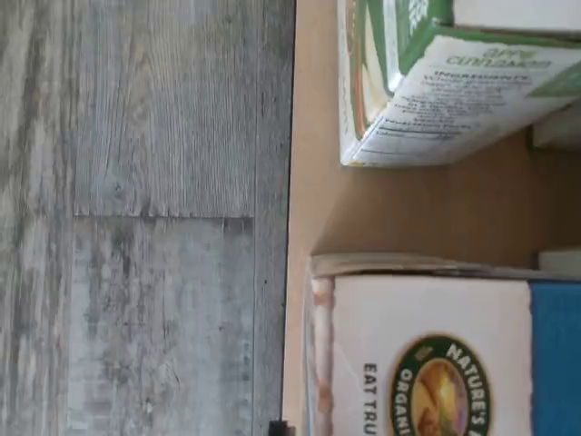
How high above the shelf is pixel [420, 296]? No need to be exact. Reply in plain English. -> It's 20 cm up.
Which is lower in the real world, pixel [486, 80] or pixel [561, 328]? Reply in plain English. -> It's pixel [486, 80].
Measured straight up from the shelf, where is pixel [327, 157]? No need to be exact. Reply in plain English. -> It's 0 cm up.
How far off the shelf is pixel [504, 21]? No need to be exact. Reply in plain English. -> It's 20 cm up.
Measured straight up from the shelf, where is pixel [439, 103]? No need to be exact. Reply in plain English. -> It's 15 cm up.
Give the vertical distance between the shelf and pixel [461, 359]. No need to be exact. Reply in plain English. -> It's 20 cm up.
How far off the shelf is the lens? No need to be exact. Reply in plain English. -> It's 32 cm up.
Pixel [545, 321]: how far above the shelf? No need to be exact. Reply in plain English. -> It's 20 cm up.
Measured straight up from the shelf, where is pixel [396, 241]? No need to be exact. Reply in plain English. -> It's 0 cm up.
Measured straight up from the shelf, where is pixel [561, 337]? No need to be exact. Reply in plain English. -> It's 20 cm up.
